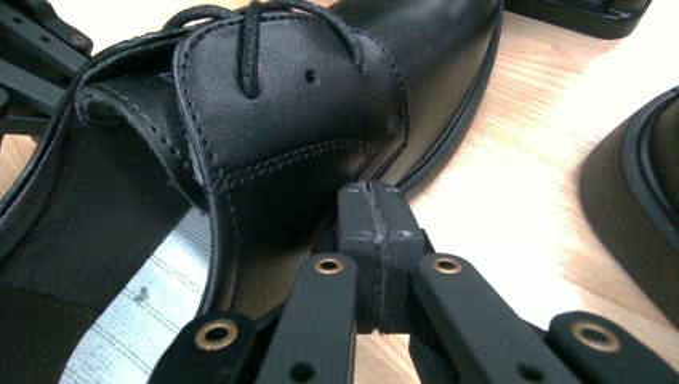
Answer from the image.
Operator: Of the surface at (420, 183) and the surface at (353, 232), which has the smaller depth?
Robot: surface at (353, 232)
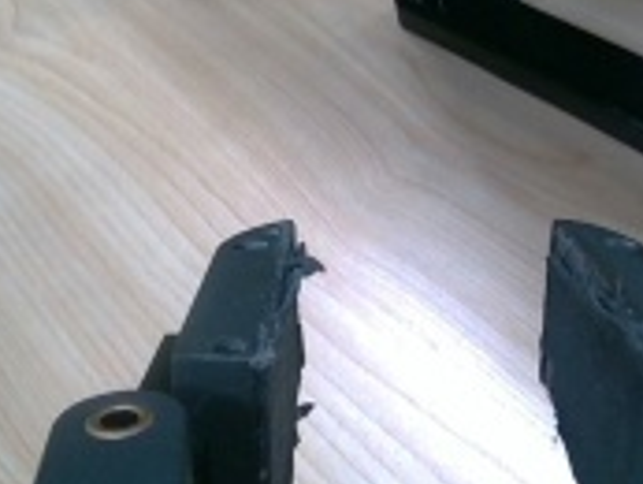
Operator: Of the surface at (317, 102) and the surface at (436, 470), which has the smaller depth?
Robot: surface at (436, 470)
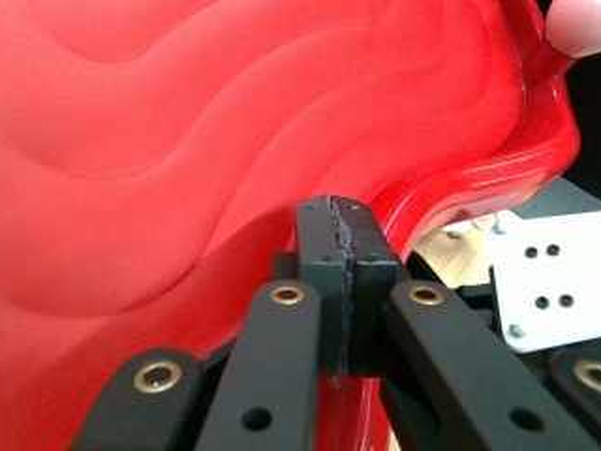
Operator: Of the surface at (365, 62) and the surface at (282, 314), which has the smaller depth?
Robot: surface at (282, 314)
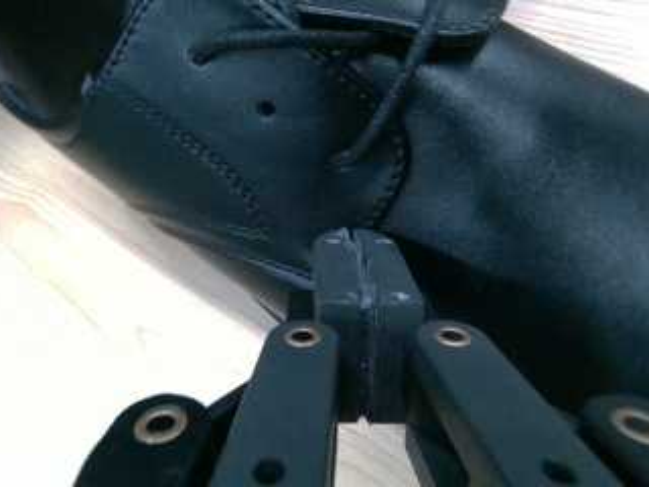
Operator: Of the surface at (9, 425) and the surface at (248, 272), which has the smaller depth?
Robot: surface at (248, 272)
